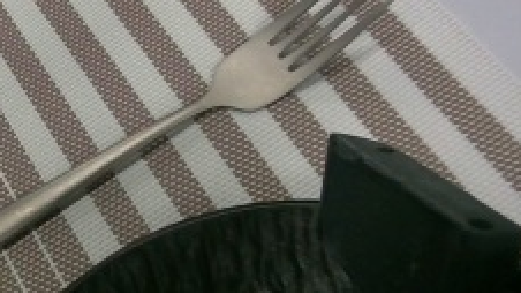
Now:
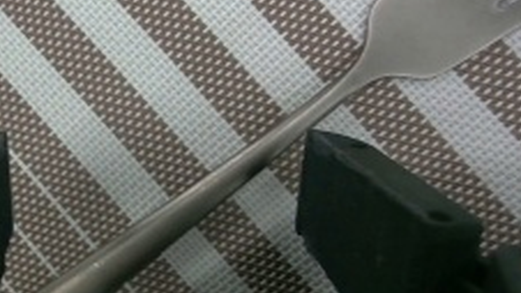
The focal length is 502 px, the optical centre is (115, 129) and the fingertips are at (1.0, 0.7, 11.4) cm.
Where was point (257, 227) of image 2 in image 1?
[130, 199]
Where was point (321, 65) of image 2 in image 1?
[184, 97]
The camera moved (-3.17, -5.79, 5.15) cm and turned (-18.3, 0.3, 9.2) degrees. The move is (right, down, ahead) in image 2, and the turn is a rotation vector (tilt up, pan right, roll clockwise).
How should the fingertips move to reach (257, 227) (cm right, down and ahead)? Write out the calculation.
Same point in image 1: (130, 199)
Lens distortion: small
Without the rotation = (130, 199) rotated by (18.3, -0.3, -9.2) degrees = (126, 35)
Shift in y = 35 - 227 = -192 px
Pixels from centre = 35 - 129 = -94 px
Depth = (focal length · move down - pixels from centre · move ahead) / shift = (502 · (-5.79) - (-94) · 5.15) / (-192) = (-2906.58 - (-484.1)) / (-192) = -2422.48 / (-192) = 12.6 cm
Right of the camera = (x - centre x) · depth / focal length = (257 - 115) · 12.6 / 502 = 3.6 cm
Down from the camera = (y - centre y) · depth / focal length = (227 - 129) · 12.6 / 502 = 2.5 cm
Offset = (right, down, depth) - fingertips = (3.6, 2.5, 12.6) - (1.0, 0.7, 11.4) = (2.6, 1.8, 1.2) cm
Between the fingers? no
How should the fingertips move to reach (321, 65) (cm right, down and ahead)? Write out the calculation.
Same point in image 1: (184, 97)
Lens distortion: small
Without the rotation = (184, 97) rotated by (18.3, -0.3, -9.2) degrees = (167, -84)
Shift in x = 167 - 321 = -154 px
Pixels from centre = 167 - 115 = 52 px
Depth = (focal length · move right - pixels from centre · move ahead) / shift = (502 · (-3.17) - 52 · 5.15) / (-154) = (-1591.34 - 267.8) / (-154) = -1859.14 / (-154) = 12.1 cm
Right of the camera = (x - centre x) · depth / focal length = (321 - 115) · 12.1 / 502 = 5.0 cm
Down from the camera = (y - centre y) · depth / focal length = (65 - 129) · 12.1 / 502 = -1.5 cm
Offset = (right, down, depth) - fingertips = (5.0, -1.5, 12.1) - (1.0, 0.7, 11.4) = (4.0, -2.2, 0.7) cm
Between the fingers? no
